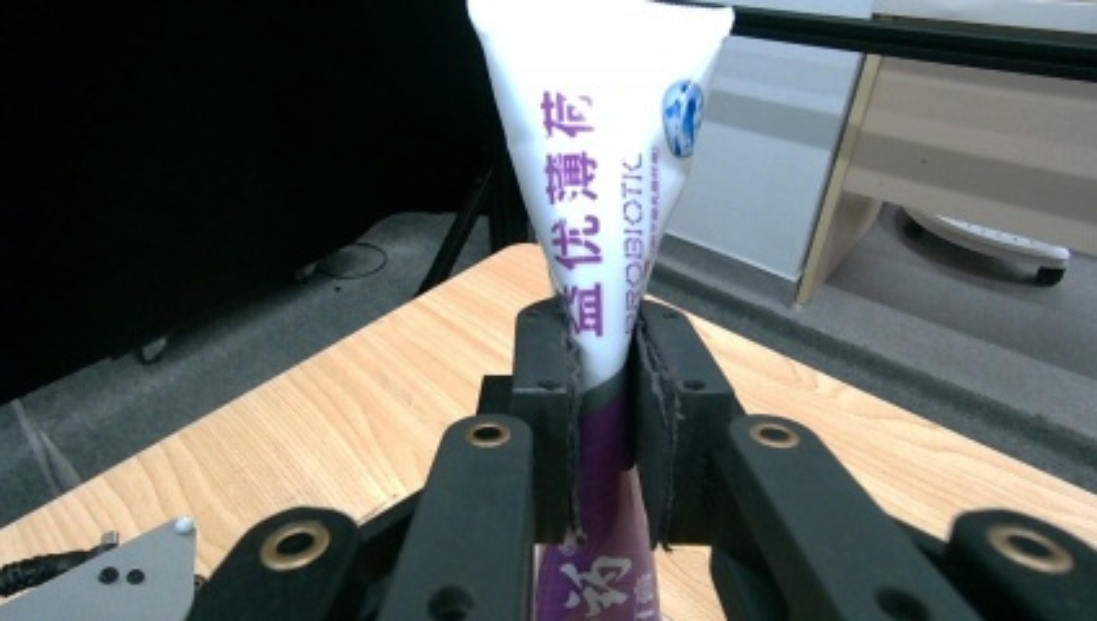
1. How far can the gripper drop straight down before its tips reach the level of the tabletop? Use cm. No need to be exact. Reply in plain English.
I'd estimate 21 cm.
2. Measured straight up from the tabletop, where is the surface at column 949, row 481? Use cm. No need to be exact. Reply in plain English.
Its height is 0 cm.
